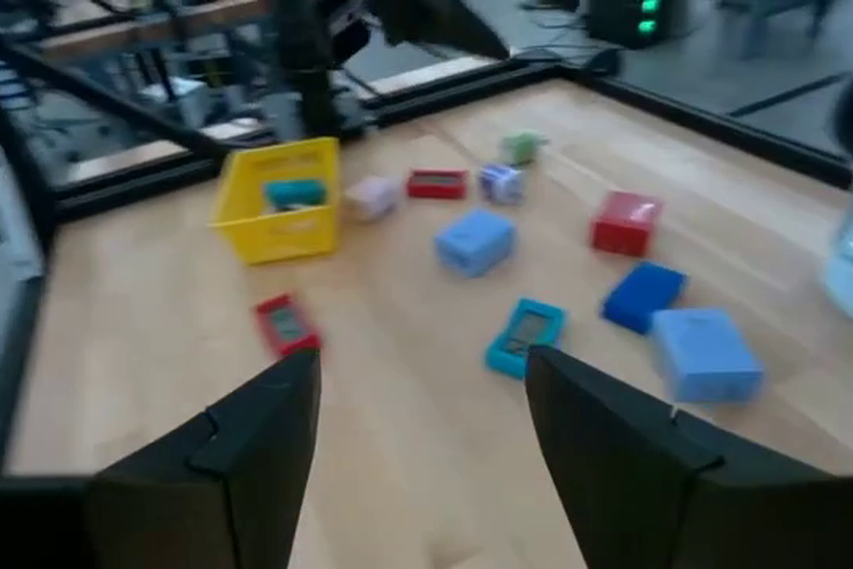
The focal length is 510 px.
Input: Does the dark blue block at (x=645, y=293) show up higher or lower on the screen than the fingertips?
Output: The dark blue block at (x=645, y=293) is higher in the image.
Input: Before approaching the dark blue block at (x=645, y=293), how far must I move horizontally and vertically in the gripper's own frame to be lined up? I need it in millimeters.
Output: To center the dark blue block at (x=645, y=293) on the tool axis, the gripper moves 180 mm to the right and 83 mm down.
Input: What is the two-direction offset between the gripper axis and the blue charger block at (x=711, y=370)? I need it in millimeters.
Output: The sideways and vertical offset from the gripper's axis to the blue charger block at (x=711, y=370) is 183 mm to the right and 99 mm down.
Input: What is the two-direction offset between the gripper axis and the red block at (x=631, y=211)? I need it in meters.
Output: The in-plane displacement from the gripper axis to the red block at (x=631, y=211) amounts to 0.200 m to the right and 0.041 m down.
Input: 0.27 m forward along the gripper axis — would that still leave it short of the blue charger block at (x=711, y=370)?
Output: No
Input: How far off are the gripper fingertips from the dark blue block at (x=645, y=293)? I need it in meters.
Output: Around 0.318 m, I'd say.
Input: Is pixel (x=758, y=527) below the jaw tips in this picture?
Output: Yes.
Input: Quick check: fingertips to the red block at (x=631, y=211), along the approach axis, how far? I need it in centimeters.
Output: I'd say 33.0 cm.
